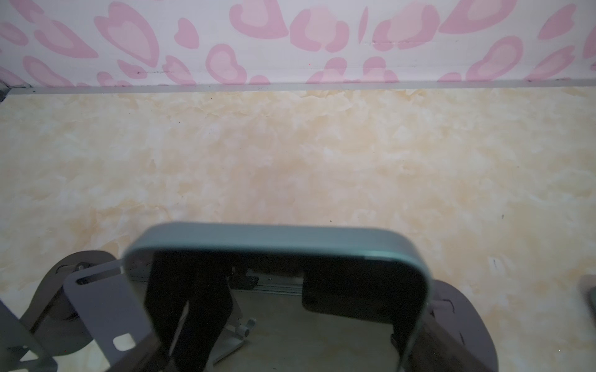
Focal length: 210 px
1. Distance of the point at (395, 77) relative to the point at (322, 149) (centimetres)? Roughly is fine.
Approx. 17cm.
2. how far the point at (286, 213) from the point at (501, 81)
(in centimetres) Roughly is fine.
Approx. 36cm.
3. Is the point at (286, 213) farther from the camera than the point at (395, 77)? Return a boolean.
False
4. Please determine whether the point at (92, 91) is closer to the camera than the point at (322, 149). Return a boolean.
False
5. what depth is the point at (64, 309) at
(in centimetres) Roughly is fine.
Approx. 19cm.
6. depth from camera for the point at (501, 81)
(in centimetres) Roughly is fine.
Approx. 30cm.
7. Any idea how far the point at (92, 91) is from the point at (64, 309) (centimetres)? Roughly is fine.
Approx. 29cm.
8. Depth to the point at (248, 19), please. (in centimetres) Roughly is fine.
Approx. 26cm.
